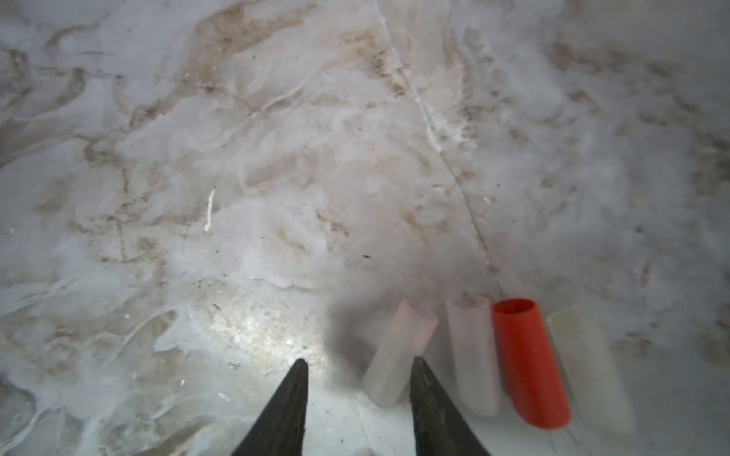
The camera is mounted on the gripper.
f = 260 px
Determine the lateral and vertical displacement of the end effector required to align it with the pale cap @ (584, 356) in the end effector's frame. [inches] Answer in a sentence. Translate 3.3 in right and 0.2 in up.
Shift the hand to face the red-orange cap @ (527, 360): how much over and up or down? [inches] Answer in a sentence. The offset is 2.3 in right and 0.4 in up.
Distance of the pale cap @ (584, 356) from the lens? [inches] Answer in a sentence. The camera is 3.7 in from the pale cap @ (584, 356).
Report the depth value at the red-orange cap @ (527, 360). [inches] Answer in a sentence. I'd estimate 3.5 in.
